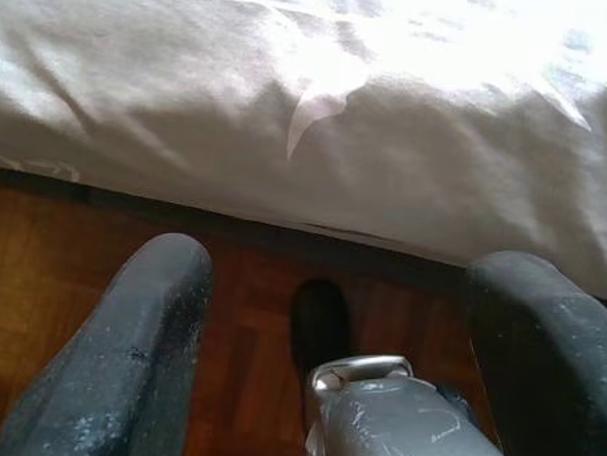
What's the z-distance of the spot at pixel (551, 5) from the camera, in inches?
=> It's 9.4 in away.
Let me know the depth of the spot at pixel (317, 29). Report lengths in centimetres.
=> 24.0 cm.
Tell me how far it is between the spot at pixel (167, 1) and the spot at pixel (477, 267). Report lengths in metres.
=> It comes to 0.202 m.
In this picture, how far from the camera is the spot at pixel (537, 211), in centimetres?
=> It's about 26.1 cm away.
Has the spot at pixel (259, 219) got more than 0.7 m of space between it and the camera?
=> No
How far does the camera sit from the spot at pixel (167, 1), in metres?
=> Roughly 0.240 m from the viewpoint.
